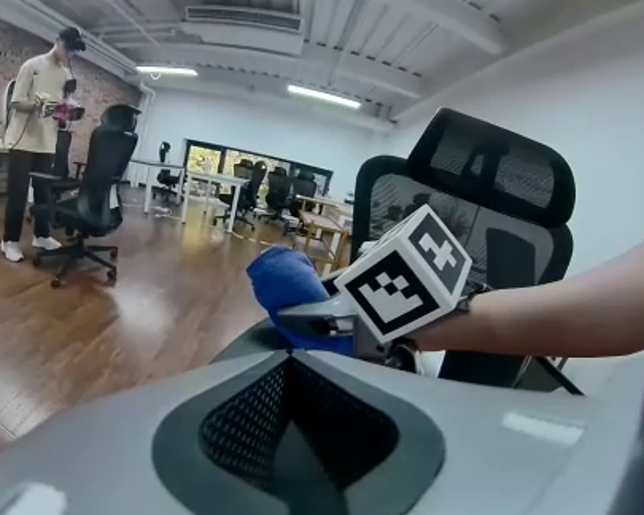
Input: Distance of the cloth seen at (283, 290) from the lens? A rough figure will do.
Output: It's roughly 0.27 meters from the lens.
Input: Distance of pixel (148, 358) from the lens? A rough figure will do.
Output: It's roughly 0.91 meters from the lens.
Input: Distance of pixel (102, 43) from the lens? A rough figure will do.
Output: It's roughly 1.86 meters from the lens.
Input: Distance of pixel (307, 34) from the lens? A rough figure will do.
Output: It's roughly 2.51 meters from the lens.
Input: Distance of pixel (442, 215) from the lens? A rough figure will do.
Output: It's roughly 0.47 meters from the lens.
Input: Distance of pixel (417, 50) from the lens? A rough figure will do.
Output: It's roughly 2.40 meters from the lens.
